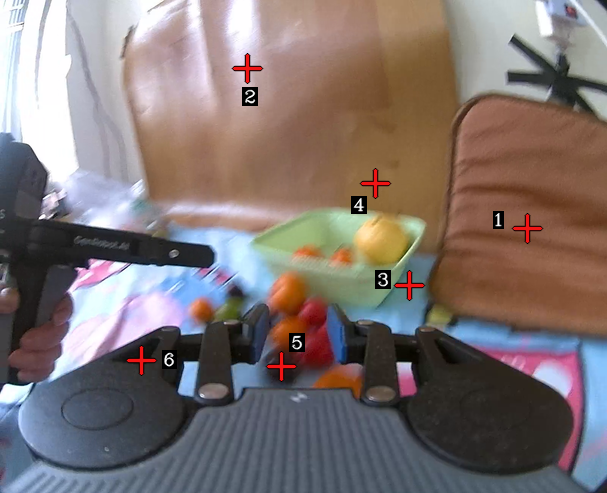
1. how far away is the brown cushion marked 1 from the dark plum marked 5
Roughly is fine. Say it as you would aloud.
thirty-four centimetres
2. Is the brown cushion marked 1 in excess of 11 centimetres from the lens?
yes
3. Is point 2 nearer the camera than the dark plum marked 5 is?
no
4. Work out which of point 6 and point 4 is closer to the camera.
point 6
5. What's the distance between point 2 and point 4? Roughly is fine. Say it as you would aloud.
twenty-eight centimetres
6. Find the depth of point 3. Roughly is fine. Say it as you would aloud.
thirty centimetres
